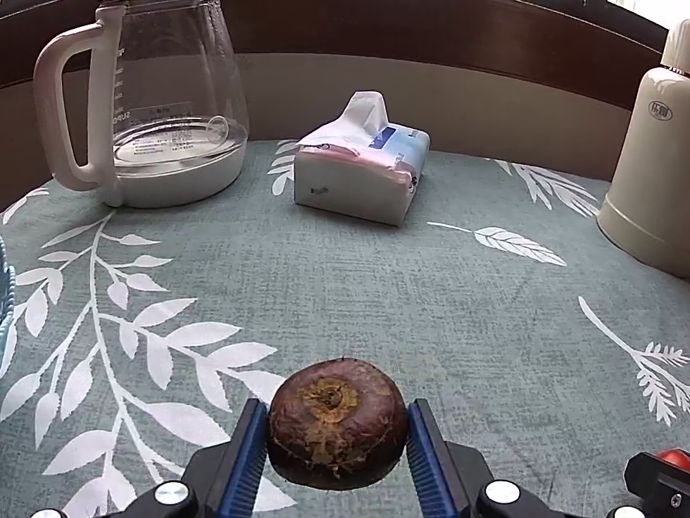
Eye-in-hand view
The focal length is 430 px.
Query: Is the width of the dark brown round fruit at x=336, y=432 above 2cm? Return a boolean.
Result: true
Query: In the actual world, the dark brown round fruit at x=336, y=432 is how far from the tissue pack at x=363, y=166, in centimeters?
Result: roughly 24.6cm
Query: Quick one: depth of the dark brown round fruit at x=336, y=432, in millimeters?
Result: roughly 109mm
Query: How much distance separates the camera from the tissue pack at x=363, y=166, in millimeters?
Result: roughly 313mm
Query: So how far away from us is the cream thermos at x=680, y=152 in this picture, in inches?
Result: roughly 10.7in
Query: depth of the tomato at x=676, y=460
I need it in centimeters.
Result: roughly 13.7cm
